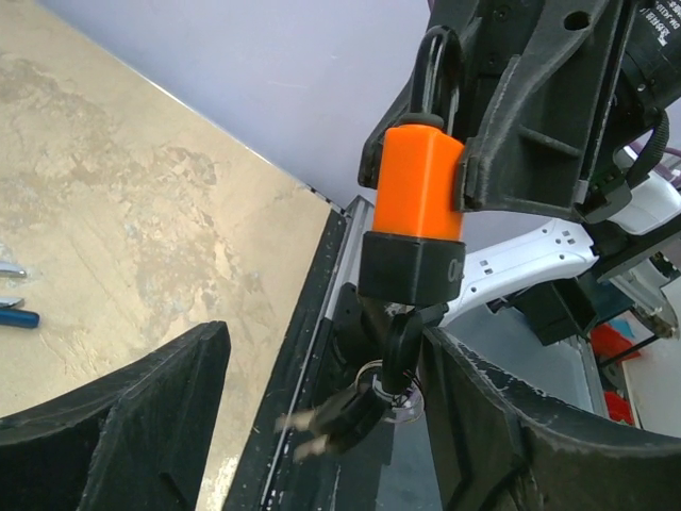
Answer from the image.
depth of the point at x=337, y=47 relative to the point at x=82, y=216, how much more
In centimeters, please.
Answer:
The gap is 14.7 cm.
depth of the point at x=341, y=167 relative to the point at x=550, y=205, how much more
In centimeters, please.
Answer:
The gap is 58.3 cm.
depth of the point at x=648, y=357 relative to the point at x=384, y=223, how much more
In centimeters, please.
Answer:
The gap is 220.6 cm.
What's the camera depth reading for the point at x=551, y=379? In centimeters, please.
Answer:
I'd estimate 79.1 cm.
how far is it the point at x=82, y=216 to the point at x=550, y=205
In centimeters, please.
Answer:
The distance is about 46.3 cm.
